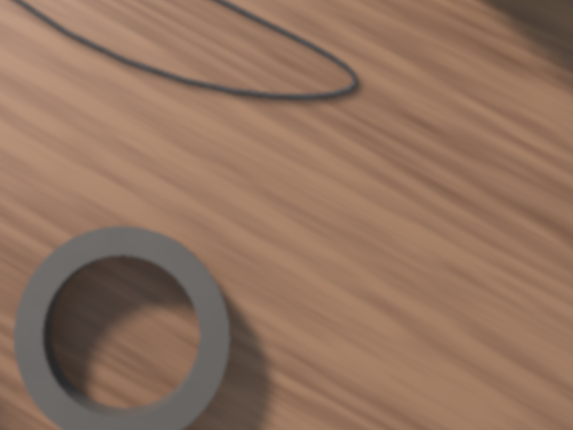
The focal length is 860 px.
<question>In this picture, how far from the camera is point 50,295 (m)? Return JSON.</question>
<answer>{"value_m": 0.411}</answer>
<question>From this vantage point, how far off is point 26,315 (m)? Return JSON.</question>
<answer>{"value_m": 0.410}</answer>
<question>Estimate depth: point 396,313. [m] Return JSON.</question>
<answer>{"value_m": 0.452}</answer>
<question>distance point 26,315 and point 50,295
[m] Return JSON.</question>
<answer>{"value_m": 0.015}</answer>
<question>What is the depth value of point 245,349 (m)? Return JSON.</question>
<answer>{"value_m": 0.444}</answer>
<question>How far does point 124,331 lie from the point of view of this shot (m)? Return JSON.</question>
<answer>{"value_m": 0.438}</answer>
<question>Guess how far point 0,419 is from the lens. [m] Return JSON.</question>
<answer>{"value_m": 0.431}</answer>
